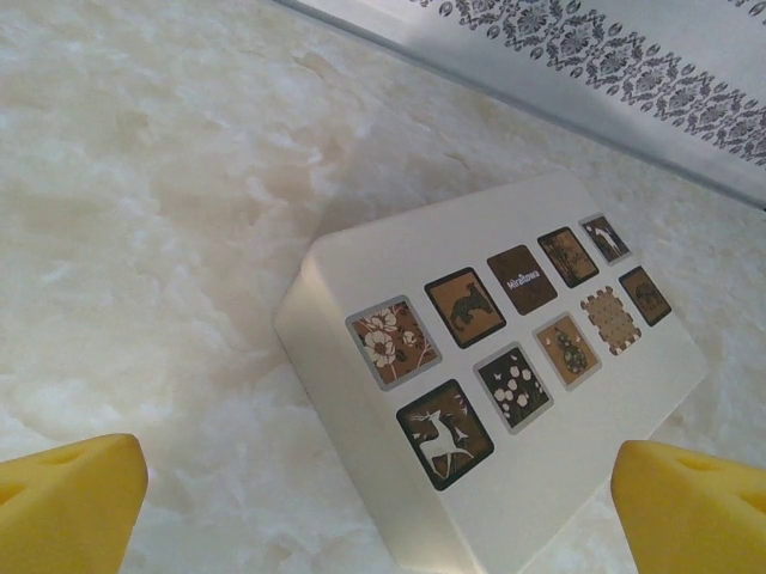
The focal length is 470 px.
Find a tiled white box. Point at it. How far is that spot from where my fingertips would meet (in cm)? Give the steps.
Where the fingertips would meet: at (379, 462), depth ≈ 9.4 cm
Tiled white box: at (491, 520), depth ≈ 20.6 cm
Ahead = object depth − fingertip depth = 20.6 − 9.4 = 11.2 cm
Right of the fingertips ≈ 5.0 cm
Down from the fingertips ≈ 6.7 cm
Distance = √(ahead² + right² + down²) = √(11.2² + 5.0² + 6.7²) = 14.0 cm
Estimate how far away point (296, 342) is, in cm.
27.0
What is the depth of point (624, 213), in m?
0.532
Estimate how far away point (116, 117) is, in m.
0.314
